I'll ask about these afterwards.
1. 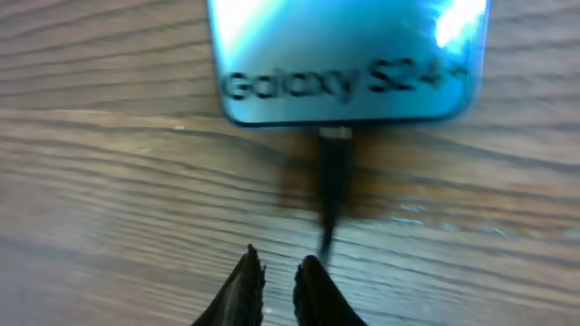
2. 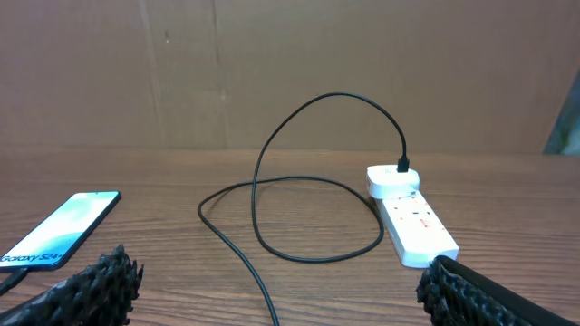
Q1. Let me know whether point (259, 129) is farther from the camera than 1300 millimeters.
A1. no

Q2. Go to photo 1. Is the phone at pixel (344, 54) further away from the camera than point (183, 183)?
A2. no

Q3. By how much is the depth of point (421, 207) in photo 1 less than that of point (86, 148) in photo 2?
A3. 564 millimeters

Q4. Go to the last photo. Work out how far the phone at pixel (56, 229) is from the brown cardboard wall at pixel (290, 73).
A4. ~446 millimeters

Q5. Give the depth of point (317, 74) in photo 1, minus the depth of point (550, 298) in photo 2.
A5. -201 millimeters

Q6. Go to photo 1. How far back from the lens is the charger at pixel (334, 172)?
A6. ~103 millimeters

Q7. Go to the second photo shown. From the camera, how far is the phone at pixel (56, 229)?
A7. ~387 millimeters

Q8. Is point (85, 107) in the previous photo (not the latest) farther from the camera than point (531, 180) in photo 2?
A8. no

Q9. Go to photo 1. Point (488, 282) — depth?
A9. ~102 millimeters

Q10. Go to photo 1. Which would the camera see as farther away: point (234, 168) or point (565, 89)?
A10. point (234, 168)

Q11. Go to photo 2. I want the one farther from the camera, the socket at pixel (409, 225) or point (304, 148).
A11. point (304, 148)

